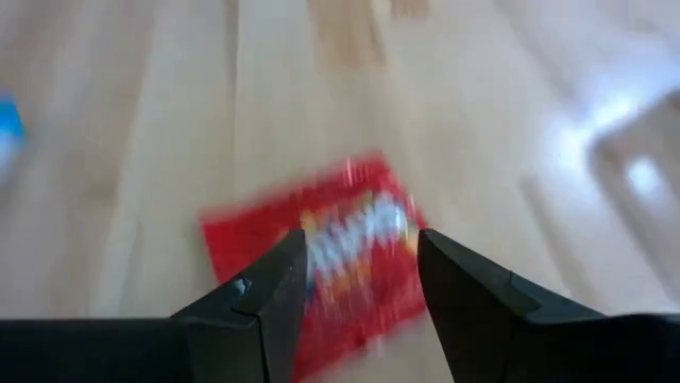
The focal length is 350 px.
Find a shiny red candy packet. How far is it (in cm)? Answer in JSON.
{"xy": [353, 209], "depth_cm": 14.6}
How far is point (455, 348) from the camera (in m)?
0.083
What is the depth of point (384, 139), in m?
0.169
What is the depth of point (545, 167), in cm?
17.1
